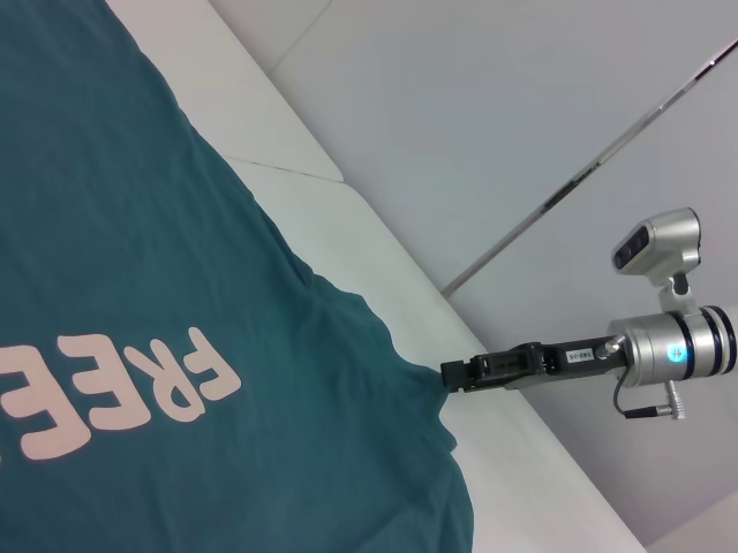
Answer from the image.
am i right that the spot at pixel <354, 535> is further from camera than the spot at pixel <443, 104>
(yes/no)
No.
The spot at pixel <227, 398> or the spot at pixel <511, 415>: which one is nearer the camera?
spot at pixel <227, 398>
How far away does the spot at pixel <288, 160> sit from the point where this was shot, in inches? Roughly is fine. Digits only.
30
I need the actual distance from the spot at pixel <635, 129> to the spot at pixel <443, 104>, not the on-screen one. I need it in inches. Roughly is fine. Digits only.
9
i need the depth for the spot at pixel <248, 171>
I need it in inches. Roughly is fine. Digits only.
26
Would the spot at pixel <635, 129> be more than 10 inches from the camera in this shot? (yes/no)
Yes.
